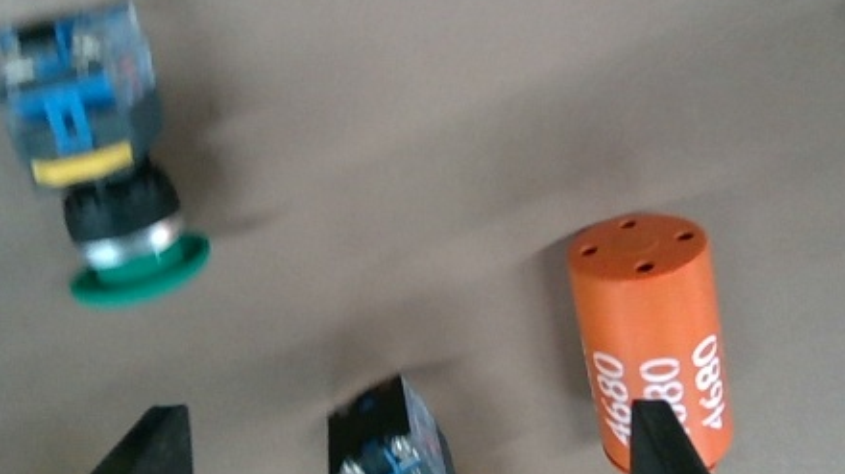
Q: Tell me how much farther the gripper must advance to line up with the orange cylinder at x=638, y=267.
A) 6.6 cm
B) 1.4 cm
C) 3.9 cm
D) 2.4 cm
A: A)
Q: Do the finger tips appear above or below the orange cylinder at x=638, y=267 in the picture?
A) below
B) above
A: A)
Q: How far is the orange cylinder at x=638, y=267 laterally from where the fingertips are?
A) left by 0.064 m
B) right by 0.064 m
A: B)
